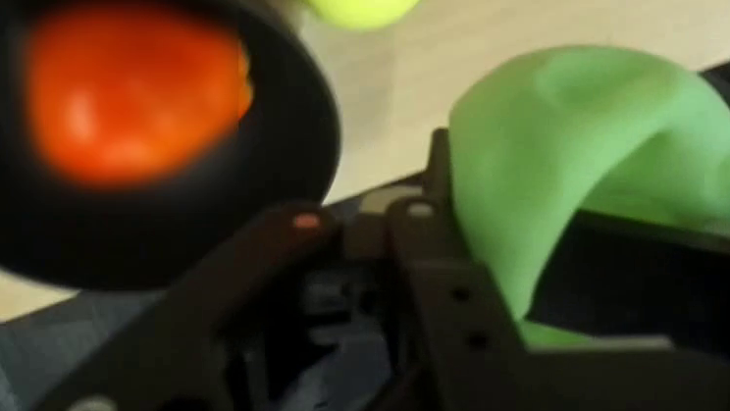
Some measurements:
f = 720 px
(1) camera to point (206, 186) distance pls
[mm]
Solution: 351 millimeters.
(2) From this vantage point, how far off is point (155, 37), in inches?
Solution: 10.1 inches.
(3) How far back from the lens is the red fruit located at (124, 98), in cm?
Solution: 25.2 centimeters.
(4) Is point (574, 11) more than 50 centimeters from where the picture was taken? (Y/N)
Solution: N.
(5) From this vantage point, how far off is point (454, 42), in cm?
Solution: 34.2 centimeters.
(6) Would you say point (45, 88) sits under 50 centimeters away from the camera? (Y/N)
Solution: Y.
